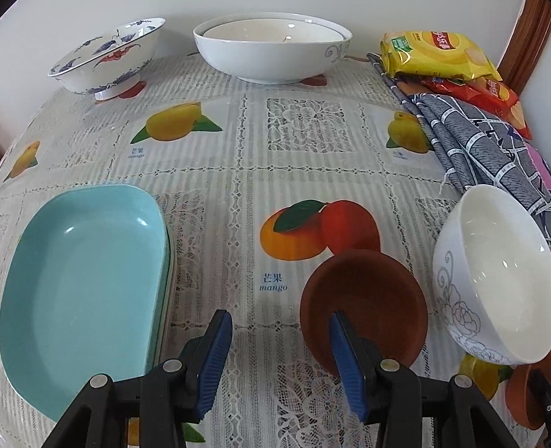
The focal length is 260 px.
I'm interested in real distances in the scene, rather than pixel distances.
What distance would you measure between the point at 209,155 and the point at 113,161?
3.87 inches

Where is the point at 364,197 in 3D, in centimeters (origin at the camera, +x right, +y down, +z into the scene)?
(7.0, -2.2, 19.4)

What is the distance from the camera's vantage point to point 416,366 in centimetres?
12.8

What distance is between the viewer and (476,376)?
119 mm

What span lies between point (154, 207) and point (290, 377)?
0.120 m

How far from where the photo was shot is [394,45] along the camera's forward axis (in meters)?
0.278

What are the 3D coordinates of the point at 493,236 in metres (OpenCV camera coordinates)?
(0.166, 0.004, 0.144)

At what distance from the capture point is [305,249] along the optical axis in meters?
0.167

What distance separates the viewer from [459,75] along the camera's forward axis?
0.254 metres

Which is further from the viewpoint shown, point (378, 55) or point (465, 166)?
point (378, 55)

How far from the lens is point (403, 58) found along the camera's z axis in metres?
0.277

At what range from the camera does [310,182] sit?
0.651 feet

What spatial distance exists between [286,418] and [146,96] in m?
0.361

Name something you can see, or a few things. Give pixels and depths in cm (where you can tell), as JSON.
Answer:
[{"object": "blue-and-red patterned bowl", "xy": [109, 57]}, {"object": "brown saucer", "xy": [368, 304], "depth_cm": 13.3}, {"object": "white floral bowl", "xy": [498, 279], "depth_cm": 15.4}]

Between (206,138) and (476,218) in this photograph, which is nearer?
(476,218)

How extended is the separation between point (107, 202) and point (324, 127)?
20.0 cm

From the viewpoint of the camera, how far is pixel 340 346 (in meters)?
0.090

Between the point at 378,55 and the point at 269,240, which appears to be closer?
the point at 269,240
